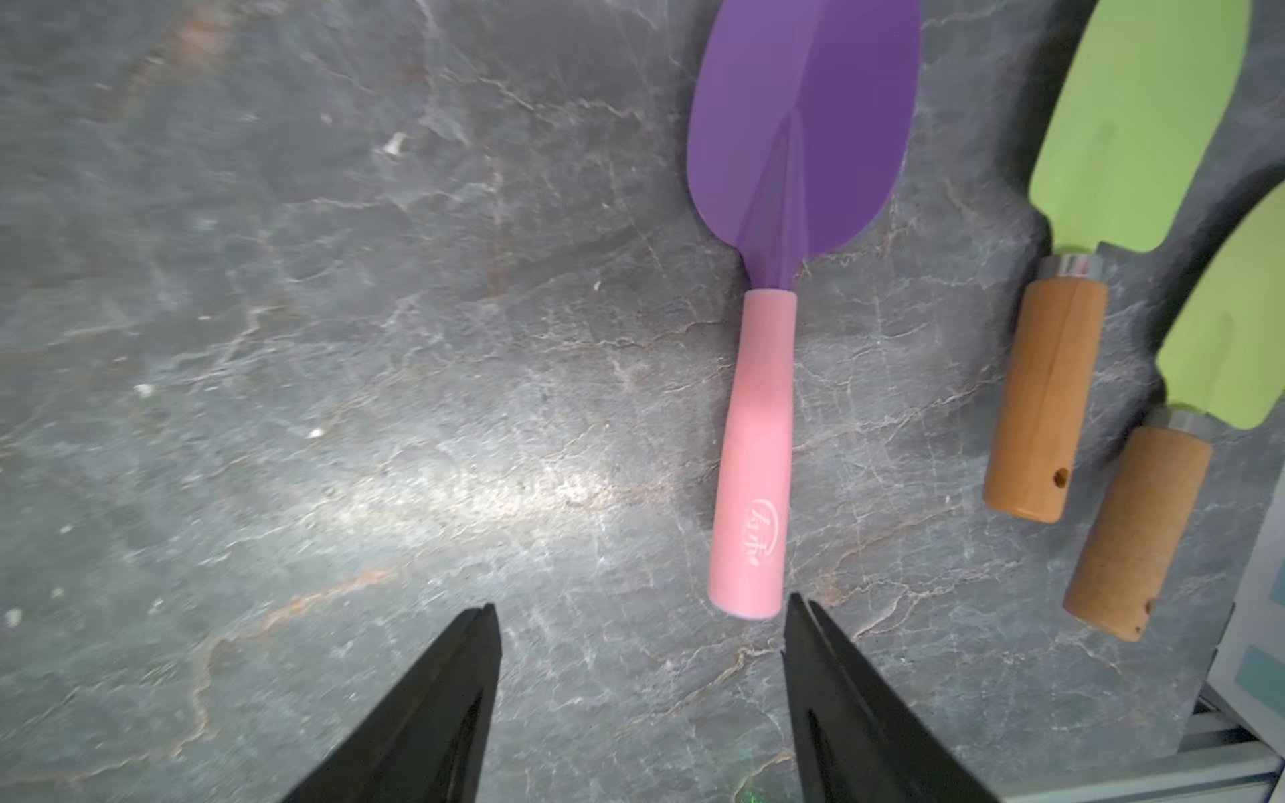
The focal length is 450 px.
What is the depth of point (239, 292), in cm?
14.5
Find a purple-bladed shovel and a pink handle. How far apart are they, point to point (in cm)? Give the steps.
Purple-bladed shovel: at (810, 71), depth ≈ 14.0 cm
Pink handle: at (751, 511), depth ≈ 14.7 cm
Difference in the image plane ≈ 13.0 cm
Depth difference = 14.7 - 14.0 = 0.7 cm
Distance = √(difference in the image plane² + depth difference²) = √(13.0² + 0.7²) = 13.0 cm
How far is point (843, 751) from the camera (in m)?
0.066
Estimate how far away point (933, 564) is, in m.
0.203
